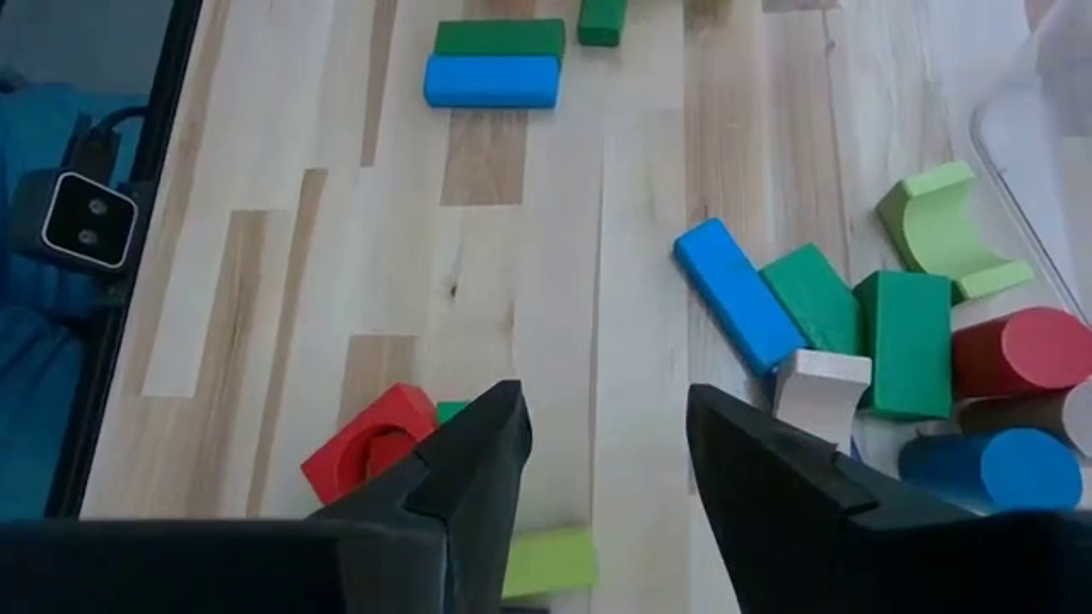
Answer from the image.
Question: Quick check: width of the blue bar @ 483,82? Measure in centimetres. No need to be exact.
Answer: roughly 3 cm

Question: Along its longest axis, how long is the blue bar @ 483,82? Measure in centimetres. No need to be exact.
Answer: Around 8 cm, longest side.

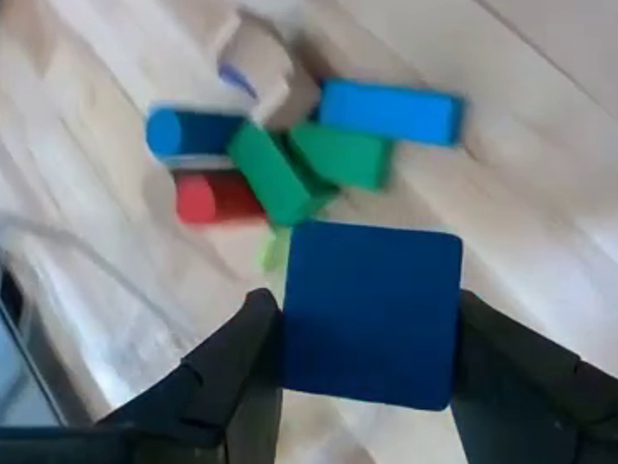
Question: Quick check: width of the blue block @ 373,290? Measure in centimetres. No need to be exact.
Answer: roughly 3 cm

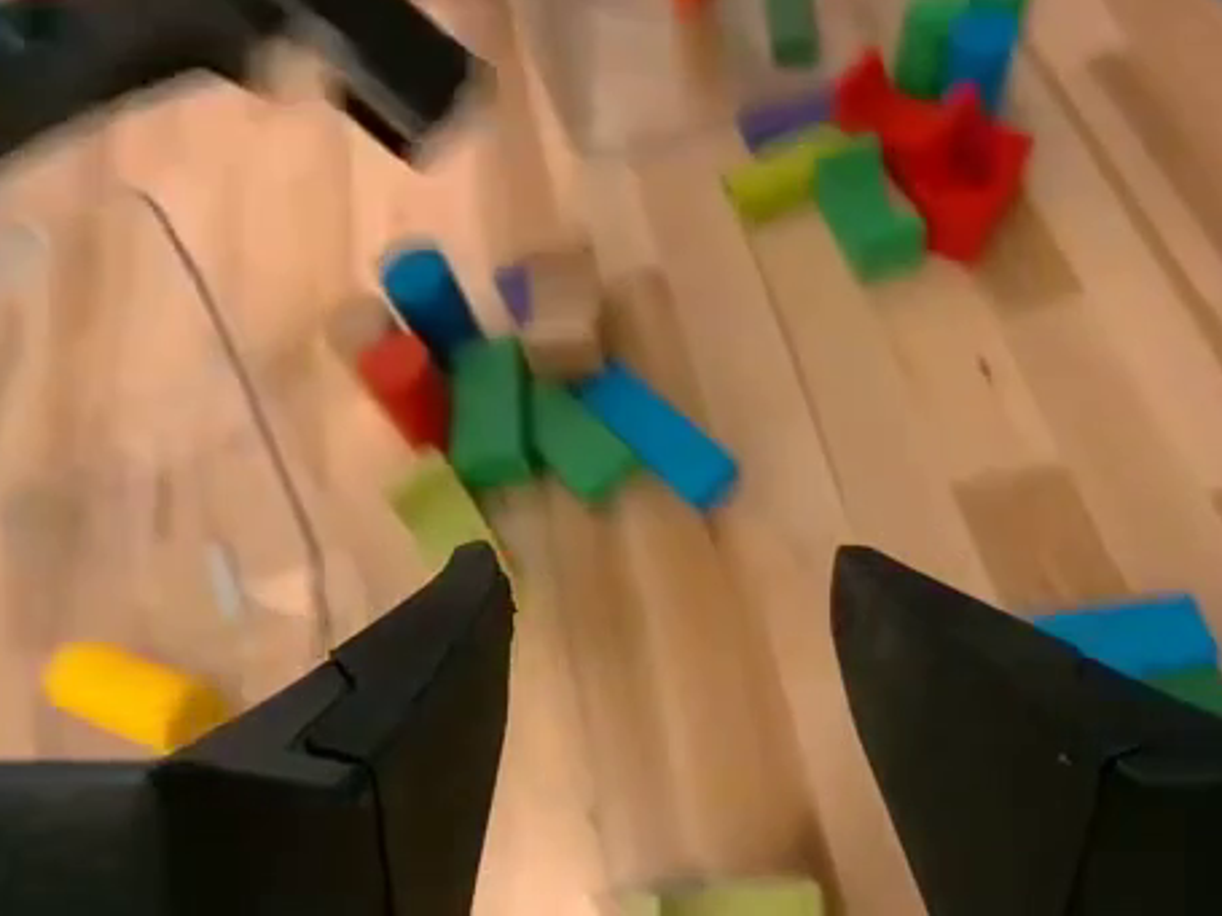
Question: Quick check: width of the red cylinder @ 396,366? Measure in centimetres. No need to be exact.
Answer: roughly 3 cm

